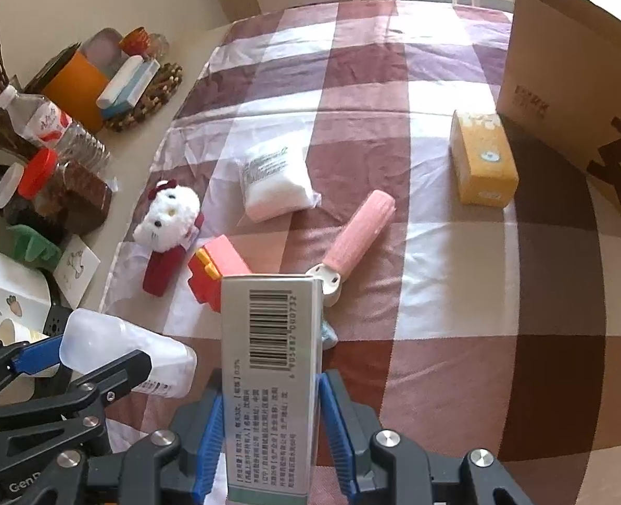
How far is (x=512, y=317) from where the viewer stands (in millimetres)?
224

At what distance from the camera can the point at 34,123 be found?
28.8 centimetres

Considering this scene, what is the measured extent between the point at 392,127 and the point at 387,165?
0.179 ft

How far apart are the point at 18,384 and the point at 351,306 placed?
44.3 centimetres

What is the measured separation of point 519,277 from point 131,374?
0.296 meters

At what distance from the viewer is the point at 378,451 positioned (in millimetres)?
72

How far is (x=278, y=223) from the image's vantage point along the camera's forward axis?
30.5 cm

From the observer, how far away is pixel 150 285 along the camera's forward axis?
291mm

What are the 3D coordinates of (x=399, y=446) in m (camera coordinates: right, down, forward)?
(0.025, 0.051, 0.072)

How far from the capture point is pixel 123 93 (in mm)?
438

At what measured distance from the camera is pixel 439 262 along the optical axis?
0.841 ft

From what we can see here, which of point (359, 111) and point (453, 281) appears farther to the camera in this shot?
point (359, 111)

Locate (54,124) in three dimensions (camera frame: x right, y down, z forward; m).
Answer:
(-0.342, -0.195, 0.313)

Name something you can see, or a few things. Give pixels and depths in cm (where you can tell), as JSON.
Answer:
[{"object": "tall white medicine carton", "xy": [269, 379], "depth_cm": 9.5}, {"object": "yellow carton", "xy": [482, 163], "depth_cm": 23.4}, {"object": "brown corrugated cardboard box", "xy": [592, 92]}]

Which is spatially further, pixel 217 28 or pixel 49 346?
pixel 217 28

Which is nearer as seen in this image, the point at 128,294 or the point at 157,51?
the point at 128,294

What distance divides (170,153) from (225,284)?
36.0cm

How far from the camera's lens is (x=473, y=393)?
209 mm
